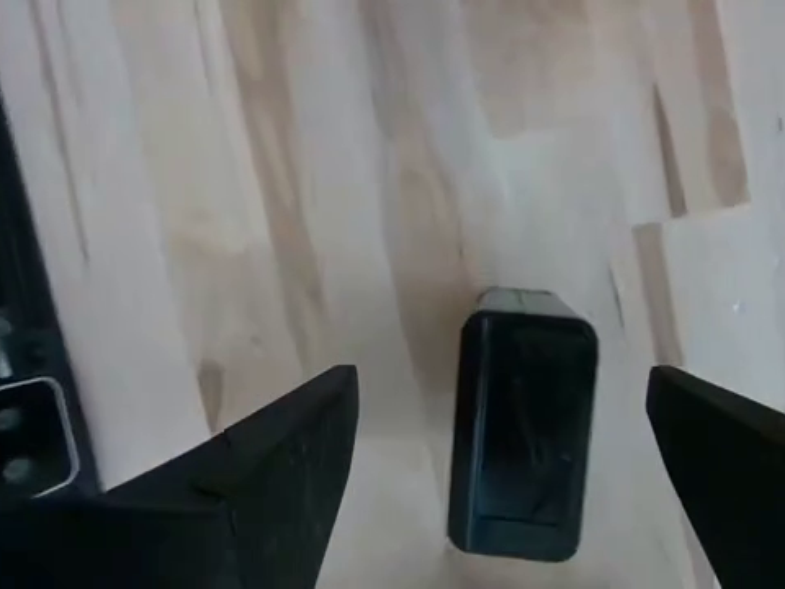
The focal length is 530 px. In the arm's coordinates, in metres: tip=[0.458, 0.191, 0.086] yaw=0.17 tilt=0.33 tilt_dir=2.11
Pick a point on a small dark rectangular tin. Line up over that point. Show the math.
Small dark rectangular tin: at (524, 421)
Spot straight below the gripper: (510, 378)
Gap right in the picture ≈ 0.003 m
Gap up in the picture ≈ -0.010 m
Picture right, in the arm's axes = (cos(yaw), sin(yaw)) = (cos(0.17), sin(0.17)) = (0.986, 0.169)
Picture up, in the arm's axes = (-sin(yaw), cos(yaw)) = (-0.169, 0.986)
Move = gap right × picture right + gap up × picture up = 0.003 × (0.986, 0.169) + (-0.010) × (-0.169, 0.986) = (0.005, -0.009) m
New position = tip + move = (0.458, 0.191) + (0.005, -0.009) = (0.463, 0.182) m
Distance to move = √(0.005² + (-0.009)²) = 0.010 m
Lined up already (within 0.02 m)? 0.010 < 0.02, so yes
